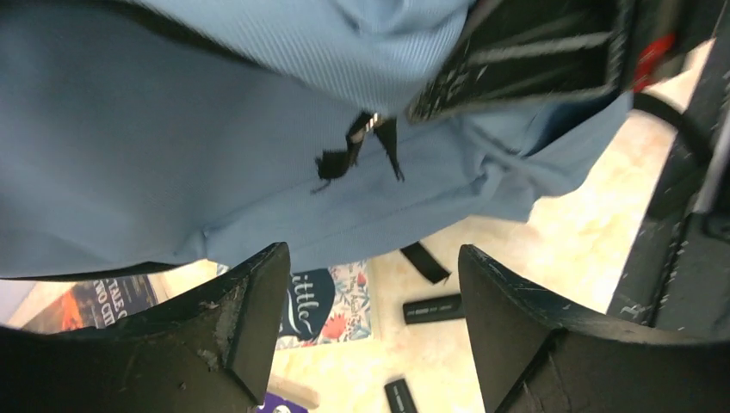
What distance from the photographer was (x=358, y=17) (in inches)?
4.33

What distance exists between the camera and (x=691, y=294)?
0.357 meters

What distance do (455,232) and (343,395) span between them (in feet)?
0.726

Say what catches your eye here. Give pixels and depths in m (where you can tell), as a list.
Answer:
- bag [215, 155]
- floral book [331, 301]: 0.430 m

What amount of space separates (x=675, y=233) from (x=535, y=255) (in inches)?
5.54

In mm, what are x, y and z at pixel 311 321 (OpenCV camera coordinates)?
(-70, 133, 431)

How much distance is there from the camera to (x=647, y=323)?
0.361m

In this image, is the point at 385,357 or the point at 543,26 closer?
the point at 543,26

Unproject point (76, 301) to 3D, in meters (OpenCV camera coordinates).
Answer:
(-0.413, 0.133, 0.514)

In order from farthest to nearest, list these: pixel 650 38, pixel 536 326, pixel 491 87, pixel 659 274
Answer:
1. pixel 659 274
2. pixel 491 87
3. pixel 650 38
4. pixel 536 326

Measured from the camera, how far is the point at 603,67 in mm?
132

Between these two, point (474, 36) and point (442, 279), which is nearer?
point (474, 36)

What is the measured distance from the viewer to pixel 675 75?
4.90 inches

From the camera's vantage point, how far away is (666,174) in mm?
408

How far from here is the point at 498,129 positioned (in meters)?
0.175

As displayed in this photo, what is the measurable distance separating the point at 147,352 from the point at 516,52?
0.142 meters

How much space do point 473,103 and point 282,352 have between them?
385 millimetres

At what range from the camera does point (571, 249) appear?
403mm
